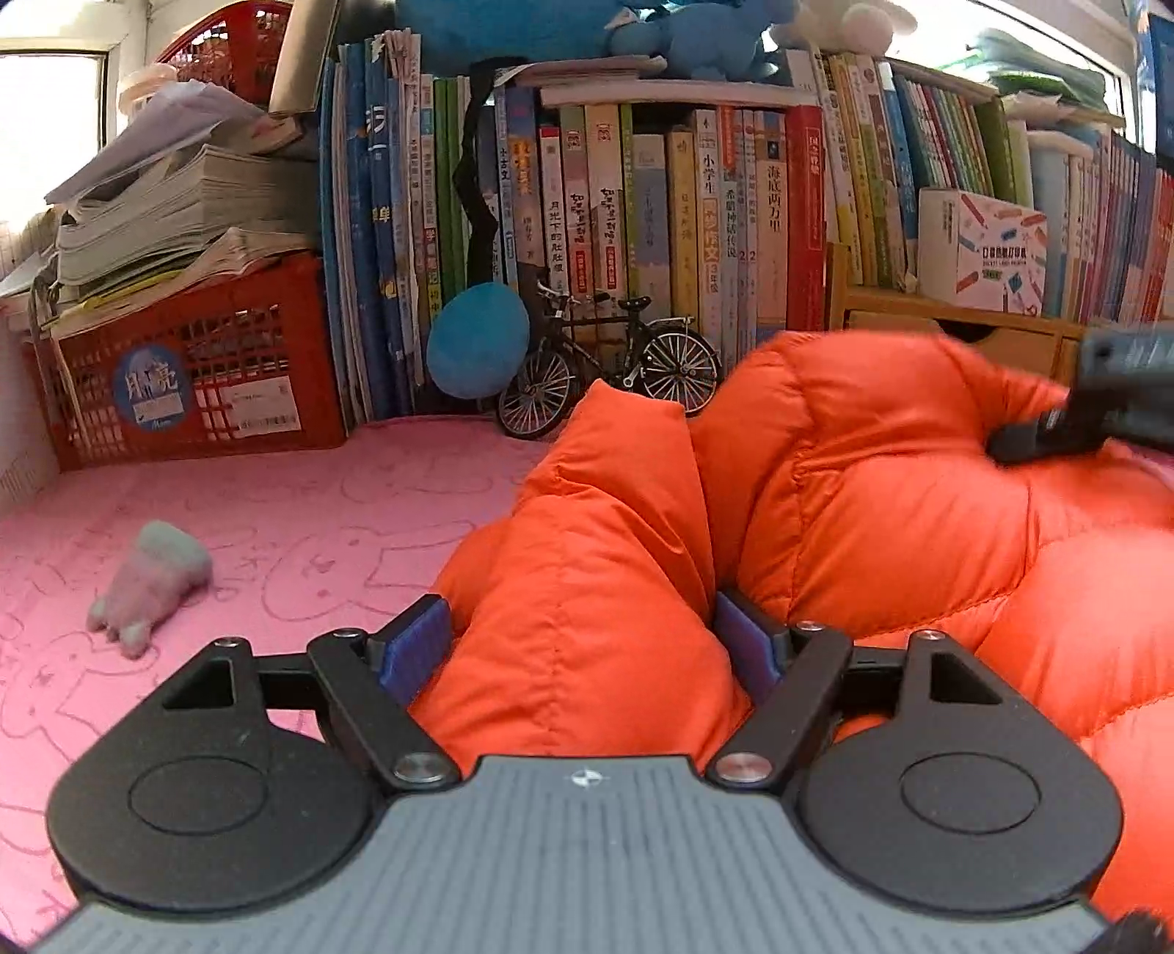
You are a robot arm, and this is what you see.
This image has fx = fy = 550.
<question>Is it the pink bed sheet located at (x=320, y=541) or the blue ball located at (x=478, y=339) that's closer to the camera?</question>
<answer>pink bed sheet</answer>
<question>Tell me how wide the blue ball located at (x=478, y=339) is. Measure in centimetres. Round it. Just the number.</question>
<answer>7</answer>
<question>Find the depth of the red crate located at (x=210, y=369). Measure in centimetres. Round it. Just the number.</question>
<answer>34</answer>
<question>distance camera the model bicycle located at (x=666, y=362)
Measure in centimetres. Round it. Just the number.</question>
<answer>38</answer>
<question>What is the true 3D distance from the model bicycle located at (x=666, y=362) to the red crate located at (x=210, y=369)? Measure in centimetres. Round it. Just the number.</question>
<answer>35</answer>
